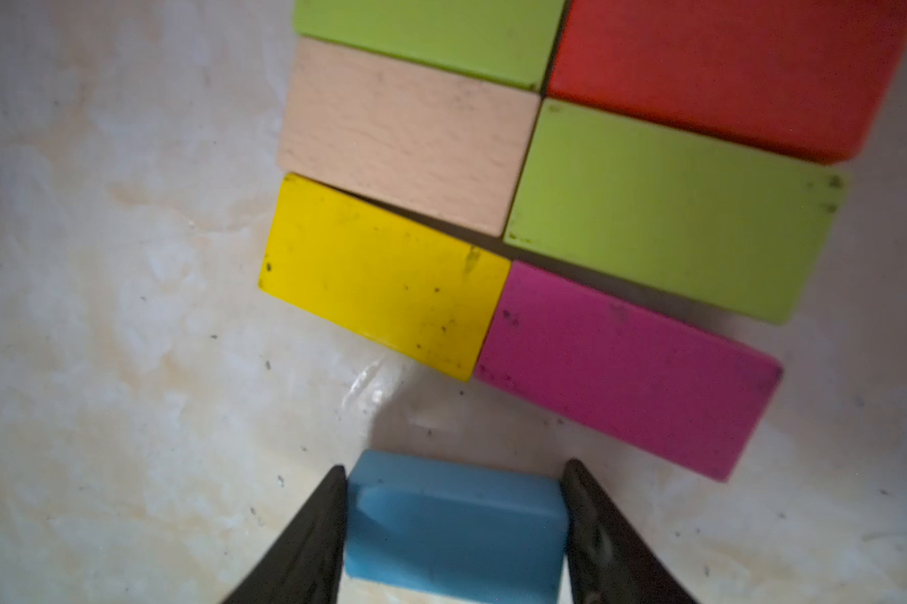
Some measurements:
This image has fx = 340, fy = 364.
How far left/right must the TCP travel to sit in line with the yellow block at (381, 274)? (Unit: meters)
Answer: Around 0.016 meters left.
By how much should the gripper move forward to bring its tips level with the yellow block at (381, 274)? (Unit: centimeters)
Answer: About 1.5 centimeters, forward only.
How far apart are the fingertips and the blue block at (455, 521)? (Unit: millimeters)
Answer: Approximately 9 millimeters.
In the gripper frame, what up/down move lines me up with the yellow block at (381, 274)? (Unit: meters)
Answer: The gripper should go 0.054 meters up.
